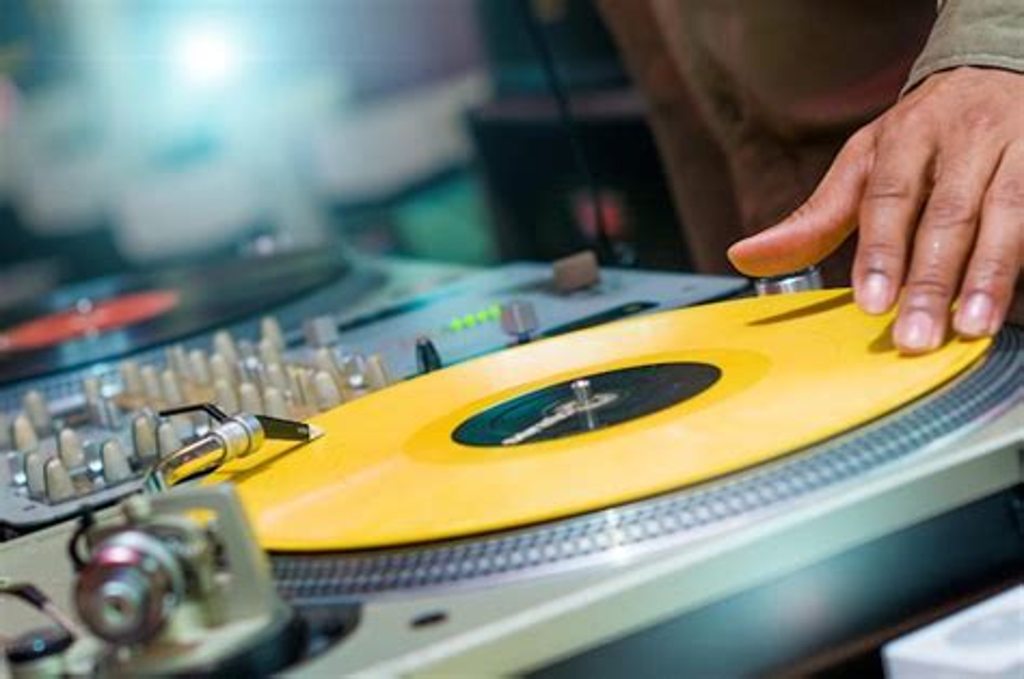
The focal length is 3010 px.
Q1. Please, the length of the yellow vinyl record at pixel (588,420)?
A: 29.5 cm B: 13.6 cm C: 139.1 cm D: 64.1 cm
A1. A

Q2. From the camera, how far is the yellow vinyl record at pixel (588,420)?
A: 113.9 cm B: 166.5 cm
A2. A

